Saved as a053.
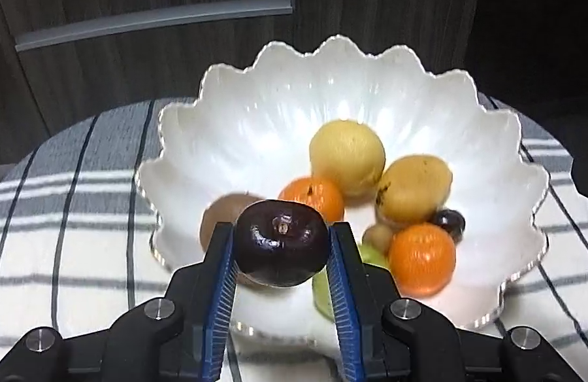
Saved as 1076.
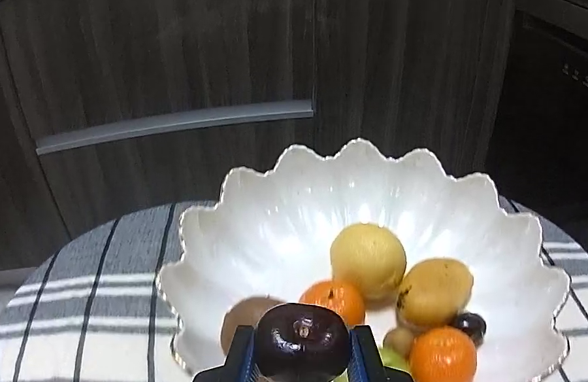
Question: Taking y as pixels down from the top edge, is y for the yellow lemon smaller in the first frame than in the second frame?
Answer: Yes

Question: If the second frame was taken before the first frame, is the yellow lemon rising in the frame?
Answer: Yes

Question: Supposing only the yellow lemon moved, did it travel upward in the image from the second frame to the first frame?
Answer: Yes

